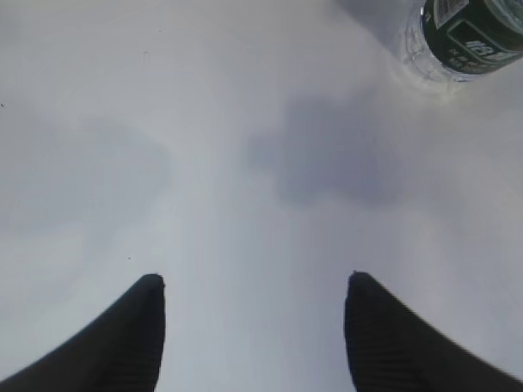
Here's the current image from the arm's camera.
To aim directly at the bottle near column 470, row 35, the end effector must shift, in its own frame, up.
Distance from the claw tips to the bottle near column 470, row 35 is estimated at 0.171 m.
